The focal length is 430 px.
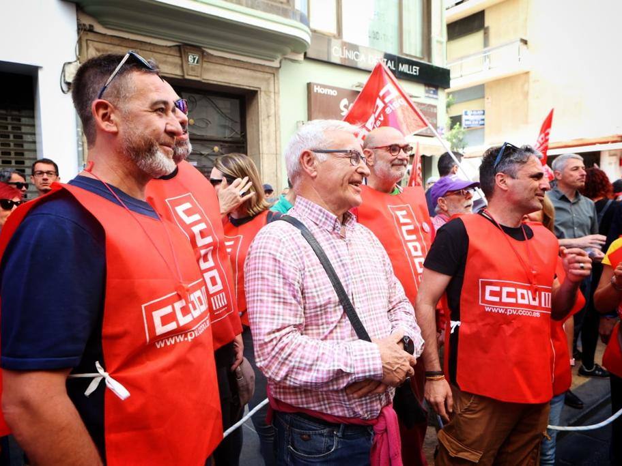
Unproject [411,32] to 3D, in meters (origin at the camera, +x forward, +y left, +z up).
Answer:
(10.38, -2.43, 4.87)

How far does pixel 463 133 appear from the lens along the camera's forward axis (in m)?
25.1

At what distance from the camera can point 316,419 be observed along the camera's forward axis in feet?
5.62

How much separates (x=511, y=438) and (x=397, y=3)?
1010 cm

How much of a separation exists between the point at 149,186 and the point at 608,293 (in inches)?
110

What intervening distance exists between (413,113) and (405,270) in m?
2.04

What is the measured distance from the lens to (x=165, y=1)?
19.3 ft

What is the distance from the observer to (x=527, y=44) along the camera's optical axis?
74.0 ft

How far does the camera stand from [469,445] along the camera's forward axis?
2258 millimetres

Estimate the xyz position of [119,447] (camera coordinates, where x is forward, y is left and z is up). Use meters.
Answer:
(1.22, 0.55, -0.62)

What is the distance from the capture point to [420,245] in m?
3.02

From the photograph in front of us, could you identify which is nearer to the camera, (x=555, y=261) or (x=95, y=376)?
(x=95, y=376)

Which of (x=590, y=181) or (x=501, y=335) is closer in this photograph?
(x=501, y=335)

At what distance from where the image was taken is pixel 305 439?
171 centimetres

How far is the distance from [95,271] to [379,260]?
49.9 inches

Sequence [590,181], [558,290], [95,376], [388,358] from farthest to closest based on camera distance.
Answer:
[590,181], [558,290], [388,358], [95,376]

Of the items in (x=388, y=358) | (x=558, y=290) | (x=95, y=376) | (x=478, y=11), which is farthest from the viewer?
(x=478, y=11)

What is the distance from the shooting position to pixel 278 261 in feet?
5.44

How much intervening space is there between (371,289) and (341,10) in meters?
8.58

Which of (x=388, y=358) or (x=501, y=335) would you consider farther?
(x=501, y=335)

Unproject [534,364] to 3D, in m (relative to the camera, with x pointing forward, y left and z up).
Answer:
(2.24, -1.17, -0.69)

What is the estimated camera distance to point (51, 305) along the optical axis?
1.10m

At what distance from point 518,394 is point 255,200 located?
85.7 inches
